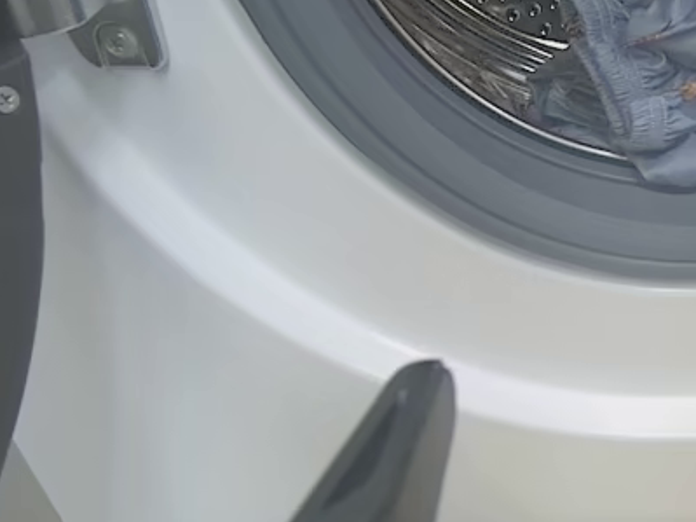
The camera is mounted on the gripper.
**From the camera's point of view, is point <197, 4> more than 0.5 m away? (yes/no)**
No.

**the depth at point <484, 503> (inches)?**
Around 15.8 in.

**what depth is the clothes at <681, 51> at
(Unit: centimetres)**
35.1 cm from the camera.

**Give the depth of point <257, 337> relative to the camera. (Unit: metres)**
Point <257, 337> sits about 0.355 m away.

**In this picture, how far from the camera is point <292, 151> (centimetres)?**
Point <292, 151> sits about 31.8 cm away.

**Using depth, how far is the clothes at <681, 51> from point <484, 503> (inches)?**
About 8.9 in apart.

